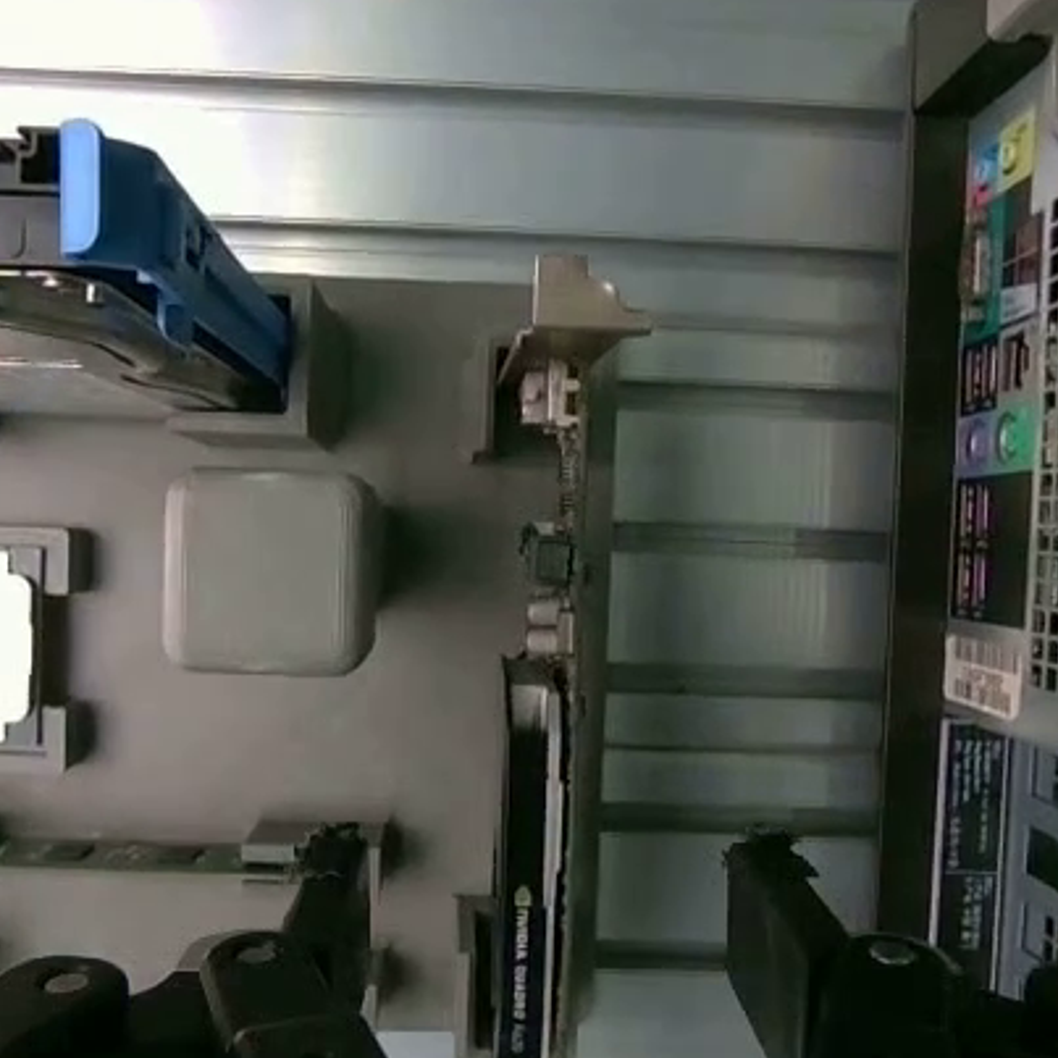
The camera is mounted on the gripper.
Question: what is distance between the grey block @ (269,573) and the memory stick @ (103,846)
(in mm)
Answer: The distance is about 169 mm.

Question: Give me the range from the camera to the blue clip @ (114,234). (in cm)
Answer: Estimated at 12.7 cm.

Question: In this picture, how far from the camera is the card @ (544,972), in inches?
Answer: The card @ (544,972) sits about 8.4 in away.

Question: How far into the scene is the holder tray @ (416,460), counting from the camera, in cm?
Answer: Roughly 28.3 cm from the viewpoint.

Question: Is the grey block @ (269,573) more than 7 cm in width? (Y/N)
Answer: N.

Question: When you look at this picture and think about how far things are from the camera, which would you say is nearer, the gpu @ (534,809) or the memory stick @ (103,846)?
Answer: The gpu is nearer.

